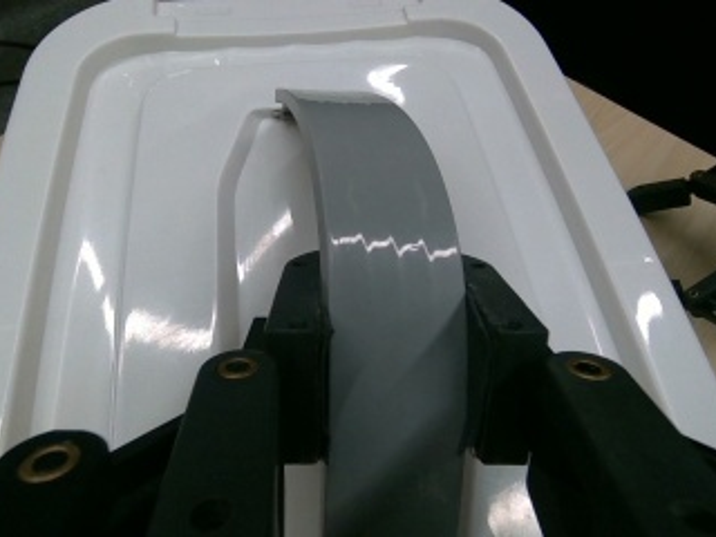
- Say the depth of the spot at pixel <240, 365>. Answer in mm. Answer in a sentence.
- From where the picture was taken, the spot at pixel <240, 365> is about 70mm away.
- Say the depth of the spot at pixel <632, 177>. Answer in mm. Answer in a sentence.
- From where the picture was taken, the spot at pixel <632, 177> is about 419mm away.
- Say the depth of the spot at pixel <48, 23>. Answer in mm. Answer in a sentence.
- From where the picture was taken, the spot at pixel <48, 23> is about 1416mm away.
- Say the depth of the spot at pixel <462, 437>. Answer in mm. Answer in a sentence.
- From where the picture was taken, the spot at pixel <462, 437> is about 80mm away.
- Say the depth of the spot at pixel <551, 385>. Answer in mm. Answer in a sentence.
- From where the picture was taken, the spot at pixel <551, 385> is about 68mm away.
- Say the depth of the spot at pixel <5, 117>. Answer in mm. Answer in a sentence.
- From where the picture was taken, the spot at pixel <5, 117> is about 1217mm away.
